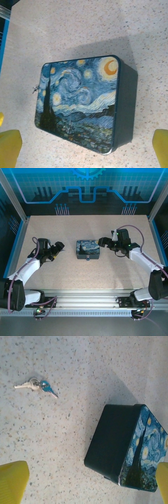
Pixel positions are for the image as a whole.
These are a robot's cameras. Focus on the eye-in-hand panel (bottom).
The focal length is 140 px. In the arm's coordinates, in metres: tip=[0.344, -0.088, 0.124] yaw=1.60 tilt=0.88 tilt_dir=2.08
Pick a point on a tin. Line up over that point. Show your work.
Tin: pixel (113, 438)
Where the gripper would land: (25, 438)
Gap right in the image: about 0.119 m
Gap up in the image: about -0.015 m
Image right, in the arm's axes = (cos(yaw), sin(yaw)) = (cos(1.60), sin(1.60)) = (-0.029, 1.000)
Image up, in the arm's axes = (-sin(yaw), cos(yaw)) = (-1.000, -0.029)
Move = gap right * image right + gap up * image up = 0.119 * (-0.029, 1.000) + (-0.015) * (-1.000, -0.029) = (0.012, 0.119) m
Target = tip + move = (0.344, -0.088) + (0.012, 0.119) = (0.356, 0.031) m
Length of the move = sqrt(0.012^2 + 0.119^2) = 0.120 m
Already lined up (within 0.02 m)? 0.120 >= 0.02, so no
